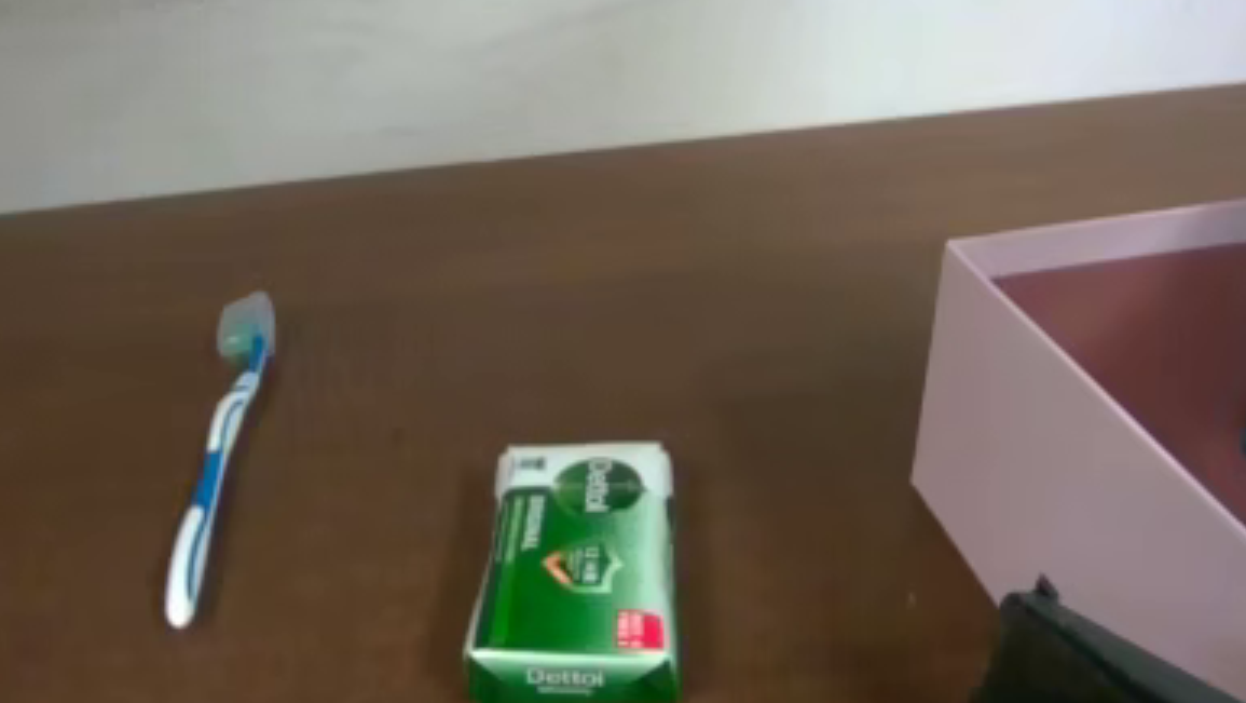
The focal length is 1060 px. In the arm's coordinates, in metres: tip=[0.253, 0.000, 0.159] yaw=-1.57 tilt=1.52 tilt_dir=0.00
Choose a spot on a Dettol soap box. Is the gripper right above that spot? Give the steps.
Dettol soap box: at (571, 636)
Spot straight below the gripper: below the image
Gap right in the image ≈ 0.010 m
Gap up in the image ≈ 0.132 m
Image right, in the arm's axes = (cos(yaw), sin(yaw)) = (cos(-1.57), sin(-1.57)) = (0.001, -1.000)
Image up, in the arm's axes = (-sin(yaw), cos(yaw)) = (1.000, 0.001)
Move = gap right × image right + gap up × image up = 0.010 × (0.001, -1.000) + 0.132 × (1.000, 0.001) = (0.132, -0.010) m
New position = tip + move = (0.253, 0.000) + (0.132, -0.010) = (0.385, -0.010) m
Length of the move = √(0.132² + (-0.010)²) = 0.132 m
Lined up (within 0.02 m)? 0.132 ≥ 0.02, so no
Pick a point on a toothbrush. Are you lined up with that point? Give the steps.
Toothbrush: at (247, 332)
Spot straight below the gripper: below the image
Gap right in the image ≈ -0.119 m
Gap up in the image ≈ 0.328 m
Image right, in the arm's axes = (cos(yaw), sin(yaw)) = (cos(-1.57), sin(-1.57)) = (0.001, -1.000)
Image up, in the arm's axes = (-sin(yaw), cos(yaw)) = (1.000, 0.001)
Move = gap right × image right + gap up × image up = -0.119 × (0.001, -1.000) + 0.328 × (1.000, 0.001) = (0.328, 0.119) m
New position = tip + move = (0.253, 0.000) + (0.328, 0.119) = (0.581, 0.119) m
Length of the move = √(0.328² + 0.119²) = 0.349 m
Lined up (within 0.02 m)? 0.349 ≥ 0.02, so no
